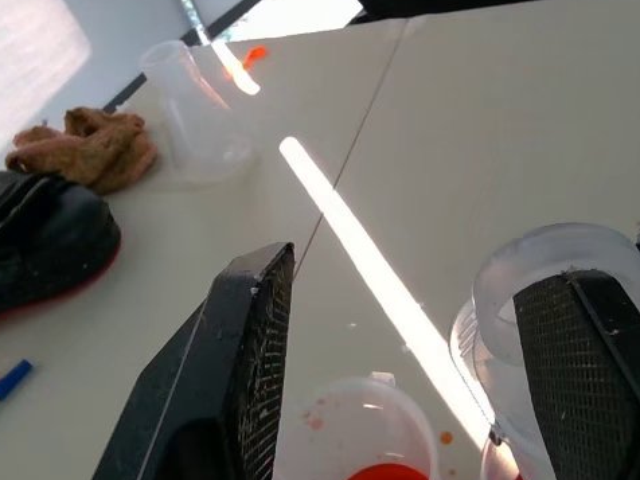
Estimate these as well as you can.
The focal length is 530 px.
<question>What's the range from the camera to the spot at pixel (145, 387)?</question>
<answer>The spot at pixel (145, 387) sits about 6.6 centimetres away.</answer>
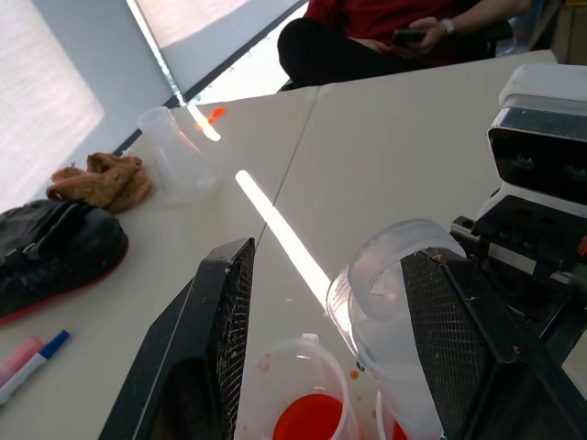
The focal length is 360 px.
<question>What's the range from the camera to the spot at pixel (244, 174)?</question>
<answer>The spot at pixel (244, 174) sits about 56.3 centimetres away.</answer>
